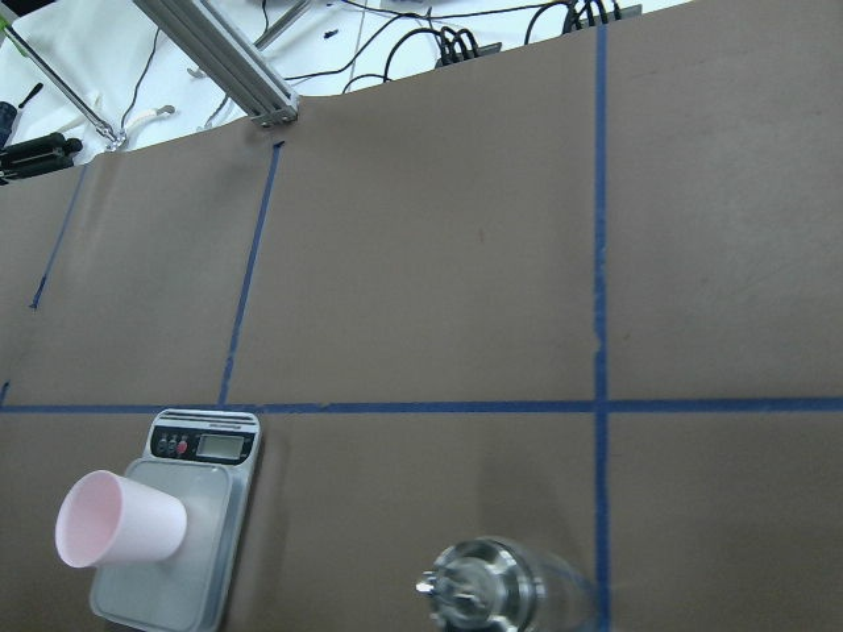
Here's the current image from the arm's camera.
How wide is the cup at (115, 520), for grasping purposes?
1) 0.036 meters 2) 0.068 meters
2

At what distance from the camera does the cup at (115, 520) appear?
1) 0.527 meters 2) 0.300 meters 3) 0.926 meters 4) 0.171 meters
1

